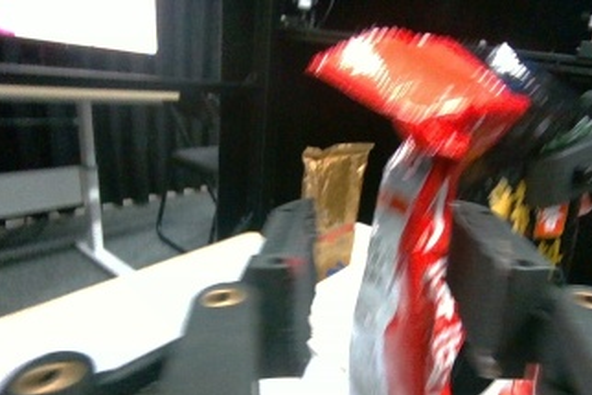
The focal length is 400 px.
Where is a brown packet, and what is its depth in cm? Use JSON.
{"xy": [335, 164], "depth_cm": 38.3}
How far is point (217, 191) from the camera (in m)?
1.51
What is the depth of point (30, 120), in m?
1.52
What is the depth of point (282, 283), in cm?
7.7
